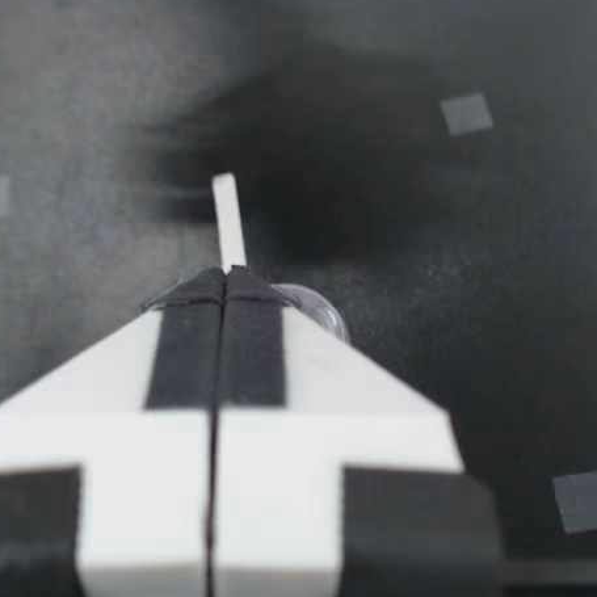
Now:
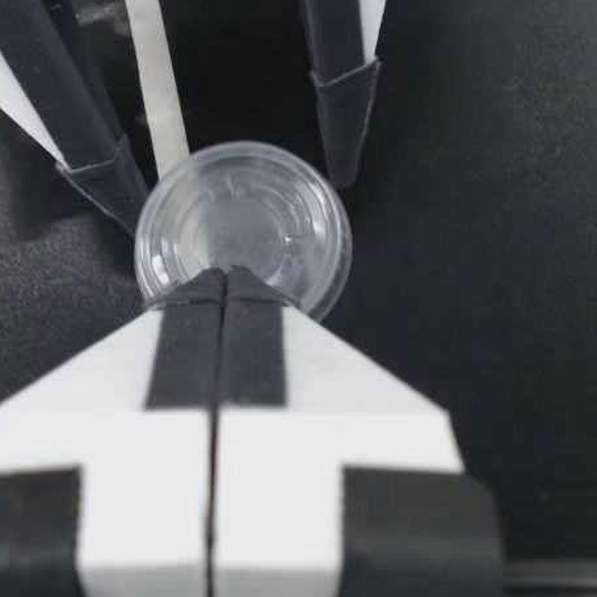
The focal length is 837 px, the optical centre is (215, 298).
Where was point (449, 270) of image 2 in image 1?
[410, 373]
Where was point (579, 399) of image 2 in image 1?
[487, 457]
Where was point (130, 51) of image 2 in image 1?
[215, 222]
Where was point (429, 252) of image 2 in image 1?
[398, 360]
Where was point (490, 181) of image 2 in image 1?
[439, 320]
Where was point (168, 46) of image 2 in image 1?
[240, 221]
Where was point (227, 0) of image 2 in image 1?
[280, 196]
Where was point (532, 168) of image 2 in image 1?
[465, 315]
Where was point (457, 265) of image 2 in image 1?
[415, 370]
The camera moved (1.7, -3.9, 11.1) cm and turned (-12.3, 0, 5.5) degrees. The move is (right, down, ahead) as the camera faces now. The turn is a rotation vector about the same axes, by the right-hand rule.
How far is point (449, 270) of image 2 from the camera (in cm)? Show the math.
Match in image 1: (410, 373)
Lens distortion: small
With the camera's turn undone = (410, 373) rotated by (12.3, 0, -5.5) degrees = (409, 174)
Disparity in y = 174 − 270 = -96 px
Pixels from centre = 174 − 298 = -124 px
Depth = (focal length × move down − pixels from centre × move ahead) / disparity = (837 × (-3.9) − (-124) × 11.1) / (-96) = (-3264.3 − (-1376.4)) / (-96) = -1887.9 / (-96) = 19.7 cm
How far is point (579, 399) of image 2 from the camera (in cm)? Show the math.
Match in image 1: (487, 457)
Lens distortion: small
With the camera's turn undone = (487, 457) rotated by (12.3, 0, -5.5) degrees = (488, 249)
Disparity in y = 249 − 399 = -150 px
Pixels from centre = 249 − 298 = -49 px
Depth = (focal length × move down − pixels from centre × move ahead) / disparity = (837 × (-3.9) − (-49) × 11.1) / (-150) = (-3264.3 − (-543.9)) / (-150) = -2720.4 / (-150) = 18.1 cm
